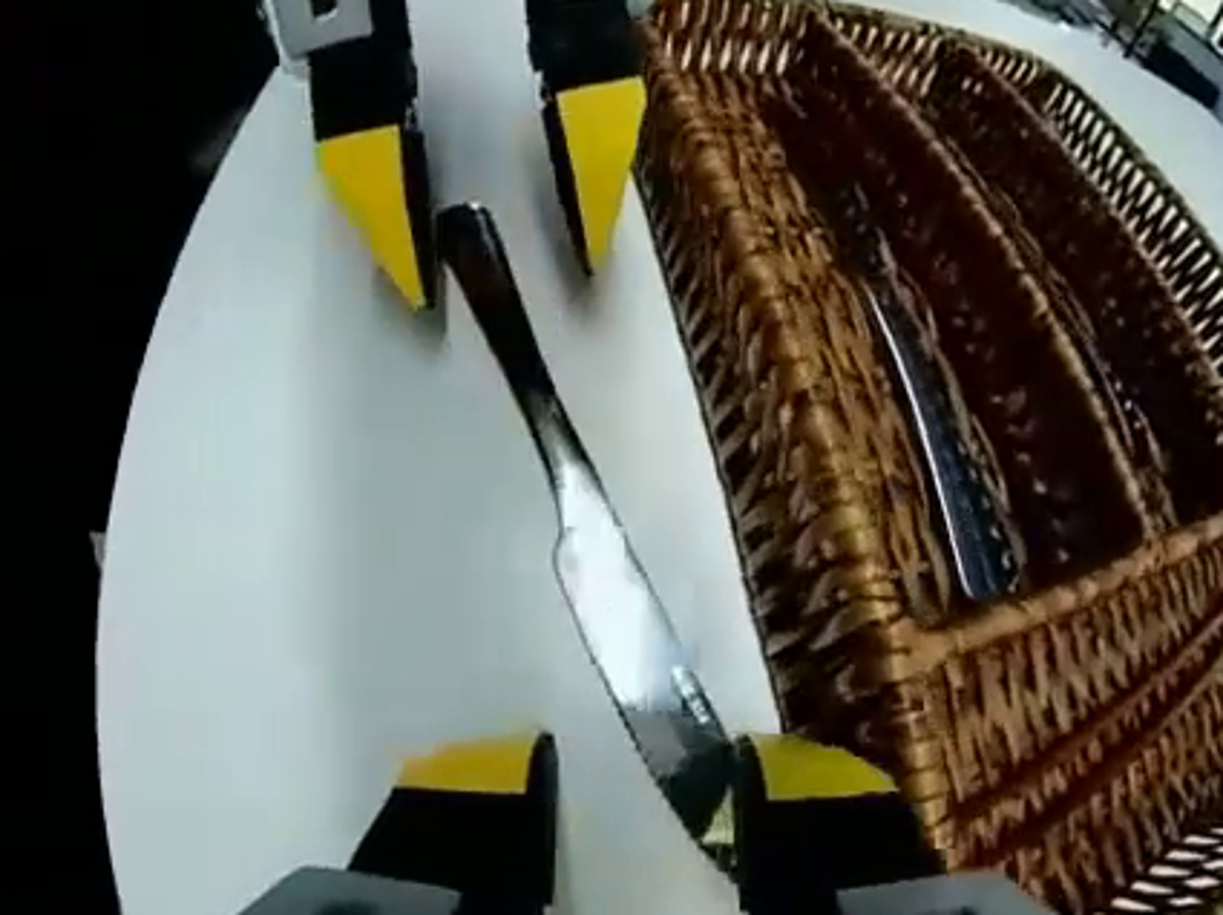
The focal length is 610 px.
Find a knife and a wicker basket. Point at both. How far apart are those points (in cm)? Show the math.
Knife: pixel (623, 625), depth ≈ 13.3 cm
Wicker basket: pixel (1115, 729), depth ≈ 12.4 cm
Difference in the image plane ≈ 14.8 cm
Depth difference = 13.3 − 12.4 = 0.9 cm
Straight-line distance = √(difference in the image plane² + depth difference²) = √(14.8² + 0.9²) = 14.8 cm
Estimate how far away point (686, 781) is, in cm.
11.8
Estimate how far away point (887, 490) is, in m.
0.150
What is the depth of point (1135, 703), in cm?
12.7
